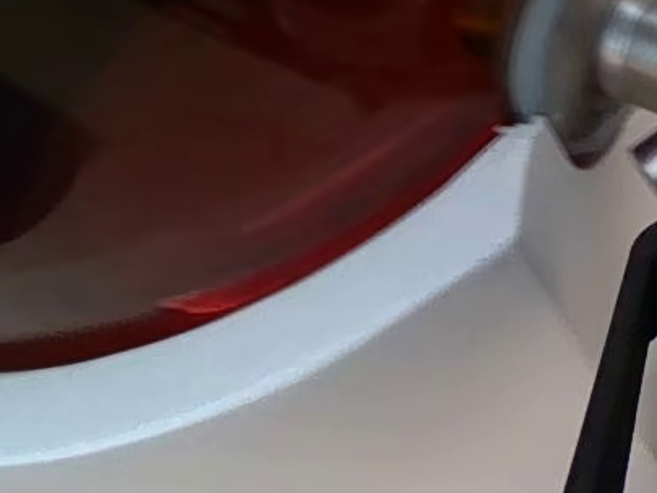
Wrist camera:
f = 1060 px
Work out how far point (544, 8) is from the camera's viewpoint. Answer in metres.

0.130 metres

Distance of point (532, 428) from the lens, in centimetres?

17.0 centimetres

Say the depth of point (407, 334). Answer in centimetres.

13.6 centimetres

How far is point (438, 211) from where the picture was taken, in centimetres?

13.5 centimetres

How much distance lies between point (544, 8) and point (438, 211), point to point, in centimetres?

2.8 centimetres

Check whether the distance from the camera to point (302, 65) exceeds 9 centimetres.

yes

